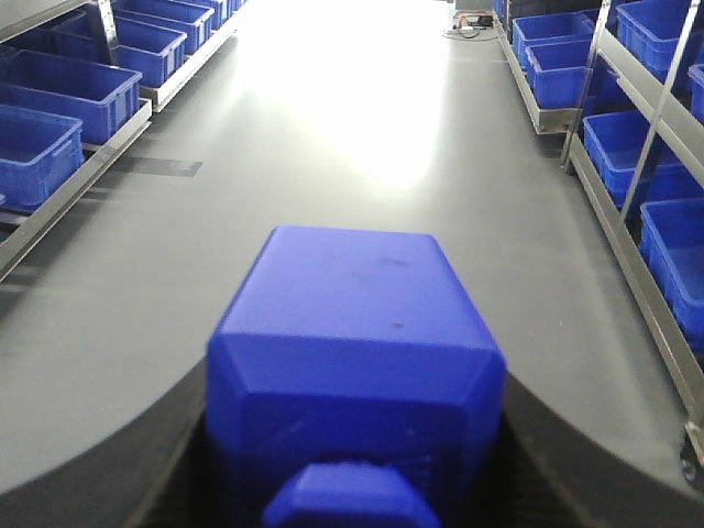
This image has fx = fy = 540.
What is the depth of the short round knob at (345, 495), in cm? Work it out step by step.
Actual span ~ 1.9 cm
Opposite edges: (276, 495), (420, 495)
Span in the image = 420 - 276 = 144 px
Distance from the camera = focal length * actual span / span in the image = 540 * 1.9 / 144 = 7.1 cm
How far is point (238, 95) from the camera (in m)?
2.97
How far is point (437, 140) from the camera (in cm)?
253.6
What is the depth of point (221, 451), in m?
0.08
